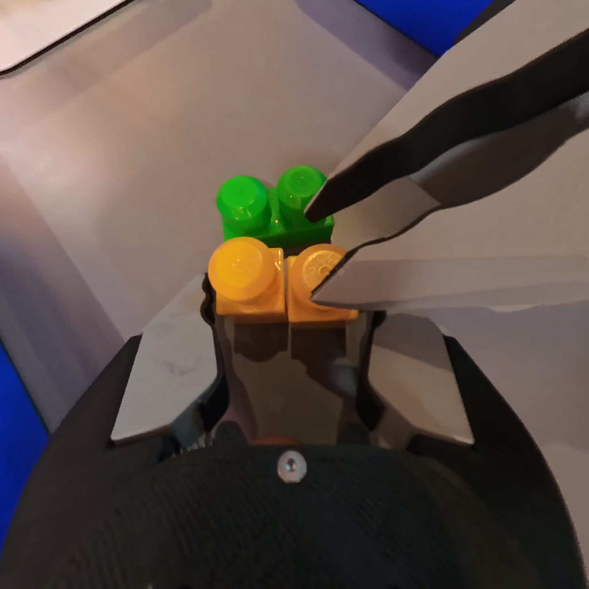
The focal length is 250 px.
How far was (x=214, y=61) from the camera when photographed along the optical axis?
197 millimetres

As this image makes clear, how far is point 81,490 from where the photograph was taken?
0.163 feet

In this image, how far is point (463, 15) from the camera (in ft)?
0.527

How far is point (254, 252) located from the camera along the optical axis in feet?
0.322

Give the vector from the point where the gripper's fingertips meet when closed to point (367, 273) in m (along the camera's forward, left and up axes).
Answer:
(-0.085, -0.020, -0.009)

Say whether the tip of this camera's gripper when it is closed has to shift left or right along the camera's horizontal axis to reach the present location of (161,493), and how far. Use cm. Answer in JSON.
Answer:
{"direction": "left", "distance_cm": 2.4}

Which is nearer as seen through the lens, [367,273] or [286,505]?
[286,505]

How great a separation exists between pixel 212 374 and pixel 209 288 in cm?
5.9

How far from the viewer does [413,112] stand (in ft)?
0.239

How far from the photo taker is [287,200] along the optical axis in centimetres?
12.5

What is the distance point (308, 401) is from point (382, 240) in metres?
0.104

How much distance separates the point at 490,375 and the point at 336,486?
0.443ft

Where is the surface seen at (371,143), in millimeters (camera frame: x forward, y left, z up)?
(79, -25, 49)

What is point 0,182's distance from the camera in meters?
0.176

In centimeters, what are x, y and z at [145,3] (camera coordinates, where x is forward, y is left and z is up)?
(21.4, 12.9, 25.2)

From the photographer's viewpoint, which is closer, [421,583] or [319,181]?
[421,583]

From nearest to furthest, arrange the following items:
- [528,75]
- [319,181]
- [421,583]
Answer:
[421,583]
[528,75]
[319,181]

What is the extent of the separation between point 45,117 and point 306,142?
20.1 cm

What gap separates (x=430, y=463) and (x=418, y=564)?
0.019 meters

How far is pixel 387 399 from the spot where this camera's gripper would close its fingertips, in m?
0.099

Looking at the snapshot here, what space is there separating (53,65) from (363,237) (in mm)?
285

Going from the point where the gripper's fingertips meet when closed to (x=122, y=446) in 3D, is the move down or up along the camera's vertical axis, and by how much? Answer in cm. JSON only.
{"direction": "down", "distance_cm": 5.0}

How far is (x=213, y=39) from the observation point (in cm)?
20.2

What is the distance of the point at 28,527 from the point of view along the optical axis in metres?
0.045

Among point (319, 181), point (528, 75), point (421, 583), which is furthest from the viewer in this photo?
point (319, 181)

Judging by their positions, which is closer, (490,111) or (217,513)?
(217,513)

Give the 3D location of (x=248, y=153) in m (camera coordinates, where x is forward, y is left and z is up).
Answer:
(0.176, 0.033, 0.100)
